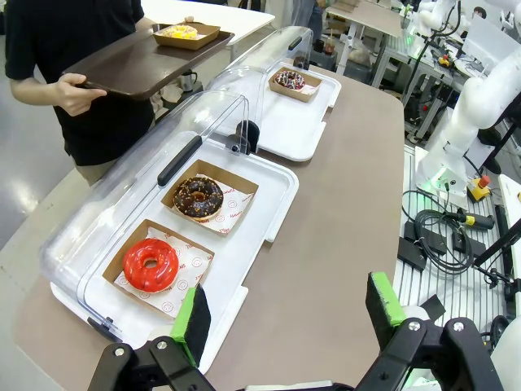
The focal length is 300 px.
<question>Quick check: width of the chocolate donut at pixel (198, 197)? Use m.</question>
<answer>0.090 metres</answer>
